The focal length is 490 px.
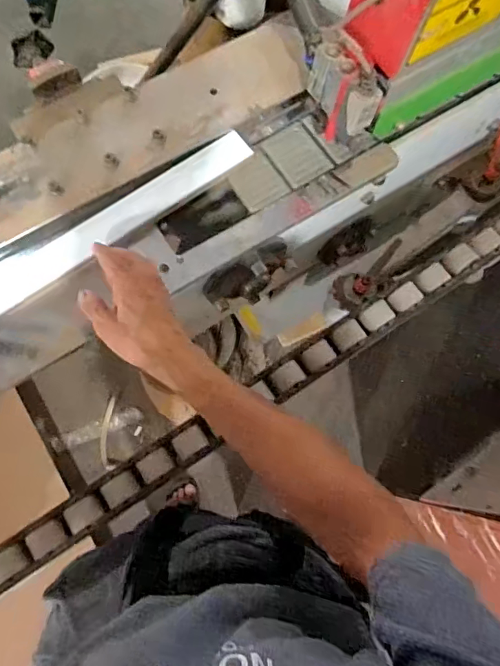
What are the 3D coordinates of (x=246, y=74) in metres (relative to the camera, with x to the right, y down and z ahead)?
(-0.004, -0.318, 0.591)

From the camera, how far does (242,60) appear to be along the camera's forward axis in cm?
59.0

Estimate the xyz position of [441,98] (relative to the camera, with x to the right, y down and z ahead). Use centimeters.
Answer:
(23.0, -28.5, 59.4)

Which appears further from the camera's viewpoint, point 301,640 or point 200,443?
point 200,443

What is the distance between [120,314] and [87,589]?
0.268 meters

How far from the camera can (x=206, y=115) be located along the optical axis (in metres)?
0.581

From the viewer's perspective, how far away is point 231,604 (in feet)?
1.245

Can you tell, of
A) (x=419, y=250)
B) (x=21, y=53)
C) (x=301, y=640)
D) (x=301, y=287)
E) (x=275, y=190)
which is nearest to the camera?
(x=301, y=640)

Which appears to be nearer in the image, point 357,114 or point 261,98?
point 357,114

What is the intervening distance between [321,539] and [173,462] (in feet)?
0.539

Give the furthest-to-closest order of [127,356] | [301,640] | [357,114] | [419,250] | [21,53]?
[419,250]
[21,53]
[357,114]
[127,356]
[301,640]

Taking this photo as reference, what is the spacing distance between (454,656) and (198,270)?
0.406 meters

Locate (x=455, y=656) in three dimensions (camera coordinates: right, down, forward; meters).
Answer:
(0.107, 0.168, 0.266)

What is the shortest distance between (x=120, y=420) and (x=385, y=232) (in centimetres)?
92.7

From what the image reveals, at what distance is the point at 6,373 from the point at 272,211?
345 mm

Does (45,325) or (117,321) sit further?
(45,325)

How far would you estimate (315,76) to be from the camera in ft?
1.795

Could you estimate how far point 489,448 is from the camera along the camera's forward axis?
980mm

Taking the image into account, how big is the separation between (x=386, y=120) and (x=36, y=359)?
47.1 cm

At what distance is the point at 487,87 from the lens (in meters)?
0.649

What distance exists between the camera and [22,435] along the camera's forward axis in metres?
1.411

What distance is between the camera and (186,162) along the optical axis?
0.569m

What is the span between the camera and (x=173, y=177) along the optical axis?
56.4 cm
